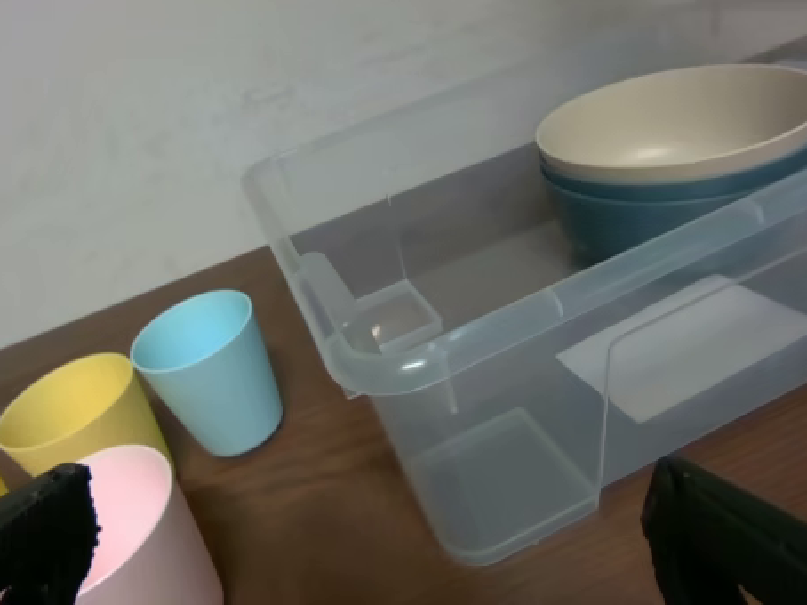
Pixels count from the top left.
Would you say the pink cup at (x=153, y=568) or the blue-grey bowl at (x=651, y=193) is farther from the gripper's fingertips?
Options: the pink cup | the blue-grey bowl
the blue-grey bowl

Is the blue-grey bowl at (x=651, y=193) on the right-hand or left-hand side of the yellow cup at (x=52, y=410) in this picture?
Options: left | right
right

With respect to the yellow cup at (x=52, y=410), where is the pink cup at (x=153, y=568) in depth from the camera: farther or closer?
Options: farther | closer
closer

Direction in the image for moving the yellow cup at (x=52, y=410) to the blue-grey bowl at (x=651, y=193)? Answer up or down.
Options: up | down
up

